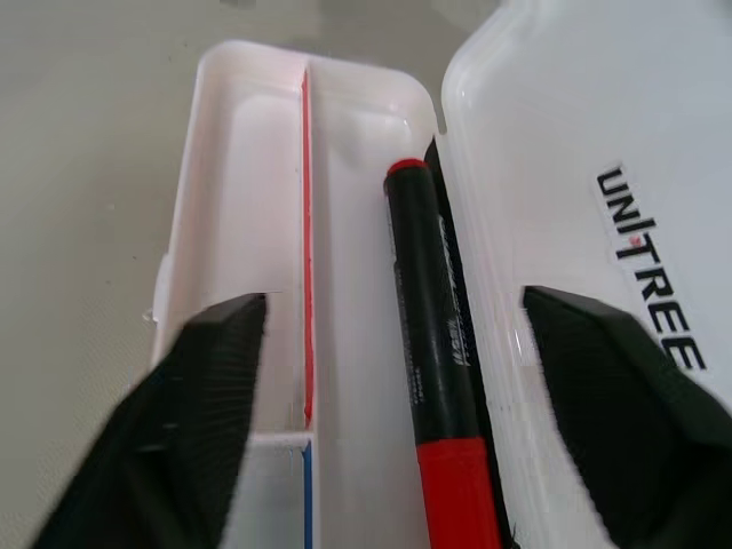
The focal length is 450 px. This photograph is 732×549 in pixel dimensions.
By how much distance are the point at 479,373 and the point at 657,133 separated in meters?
0.079

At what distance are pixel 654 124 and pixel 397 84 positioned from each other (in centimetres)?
11.1

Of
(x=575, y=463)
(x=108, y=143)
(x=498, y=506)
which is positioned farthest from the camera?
(x=108, y=143)

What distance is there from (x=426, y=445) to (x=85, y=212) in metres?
0.133

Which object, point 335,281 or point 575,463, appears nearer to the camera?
point 575,463

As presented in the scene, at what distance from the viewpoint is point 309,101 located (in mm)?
184

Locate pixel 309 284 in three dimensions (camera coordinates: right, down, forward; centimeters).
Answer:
(-1.7, 0.4, 15.2)

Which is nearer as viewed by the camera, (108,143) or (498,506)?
(498,506)

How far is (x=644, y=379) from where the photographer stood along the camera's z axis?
0.213 ft

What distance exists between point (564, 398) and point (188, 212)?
0.122 metres

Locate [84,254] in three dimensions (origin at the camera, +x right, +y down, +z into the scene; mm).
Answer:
(-90, -6, 145)

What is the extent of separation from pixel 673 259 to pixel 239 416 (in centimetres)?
9.7

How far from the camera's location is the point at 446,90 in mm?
175

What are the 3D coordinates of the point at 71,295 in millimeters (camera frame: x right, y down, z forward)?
(-90, 7, 140)

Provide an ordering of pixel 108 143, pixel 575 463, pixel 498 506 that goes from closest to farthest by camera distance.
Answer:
pixel 575 463, pixel 498 506, pixel 108 143

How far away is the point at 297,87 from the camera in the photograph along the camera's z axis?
0.191 m

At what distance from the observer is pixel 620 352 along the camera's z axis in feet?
0.229

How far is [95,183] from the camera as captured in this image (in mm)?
156

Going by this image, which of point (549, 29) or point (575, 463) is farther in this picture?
point (549, 29)

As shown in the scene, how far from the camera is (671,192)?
0.102 metres

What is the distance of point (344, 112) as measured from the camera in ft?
0.637

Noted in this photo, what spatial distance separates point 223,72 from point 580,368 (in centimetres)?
17.0

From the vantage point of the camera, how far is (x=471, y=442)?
12.2cm
